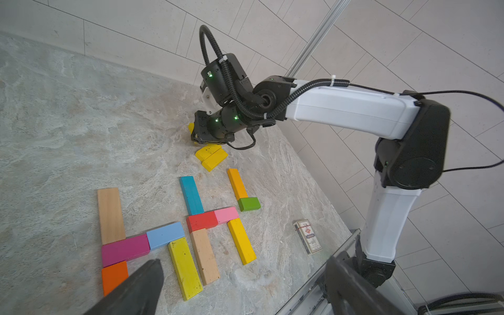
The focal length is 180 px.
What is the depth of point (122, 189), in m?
0.323
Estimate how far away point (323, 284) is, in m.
0.443
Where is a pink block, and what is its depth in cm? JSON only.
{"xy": [130, 248], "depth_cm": 26.9}
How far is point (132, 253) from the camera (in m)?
0.266
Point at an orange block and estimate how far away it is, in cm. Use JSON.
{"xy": [114, 273], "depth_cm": 24.3}
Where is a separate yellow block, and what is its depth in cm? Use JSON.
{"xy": [186, 271], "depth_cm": 29.3}
